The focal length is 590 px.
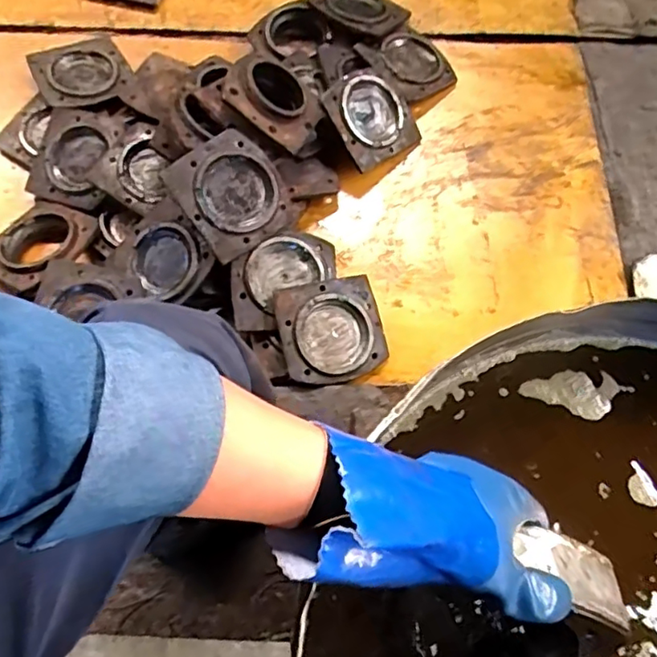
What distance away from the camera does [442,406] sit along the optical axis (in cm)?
51.9

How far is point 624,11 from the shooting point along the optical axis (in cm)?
116.2

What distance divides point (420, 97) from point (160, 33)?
19.88 inches

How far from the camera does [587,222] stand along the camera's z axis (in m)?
0.955

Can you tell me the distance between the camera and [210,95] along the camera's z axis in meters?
0.862

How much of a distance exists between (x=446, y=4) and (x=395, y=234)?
54.4 cm

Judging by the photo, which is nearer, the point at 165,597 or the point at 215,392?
the point at 215,392

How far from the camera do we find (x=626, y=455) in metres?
0.508

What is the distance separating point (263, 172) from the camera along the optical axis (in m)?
0.830

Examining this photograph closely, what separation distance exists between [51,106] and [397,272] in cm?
65.1

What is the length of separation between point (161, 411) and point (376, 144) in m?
0.782

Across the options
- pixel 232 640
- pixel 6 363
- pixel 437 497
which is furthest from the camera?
pixel 232 640

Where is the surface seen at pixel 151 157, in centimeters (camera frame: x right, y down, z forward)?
(-27.0, -26.1, 89.6)

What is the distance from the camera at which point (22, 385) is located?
0.235m

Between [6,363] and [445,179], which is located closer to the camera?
[6,363]

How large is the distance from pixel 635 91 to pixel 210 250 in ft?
2.749

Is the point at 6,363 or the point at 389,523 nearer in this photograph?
the point at 6,363

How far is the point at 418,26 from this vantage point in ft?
3.657

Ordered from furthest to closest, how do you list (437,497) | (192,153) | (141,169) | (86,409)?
(141,169), (192,153), (437,497), (86,409)

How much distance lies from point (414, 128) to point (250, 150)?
0.322 metres

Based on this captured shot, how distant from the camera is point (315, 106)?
911mm

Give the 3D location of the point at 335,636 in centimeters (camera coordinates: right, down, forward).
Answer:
(0.5, 23.7, 45.3)

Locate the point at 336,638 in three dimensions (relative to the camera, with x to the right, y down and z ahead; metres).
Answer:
(0.007, 0.239, 0.453)
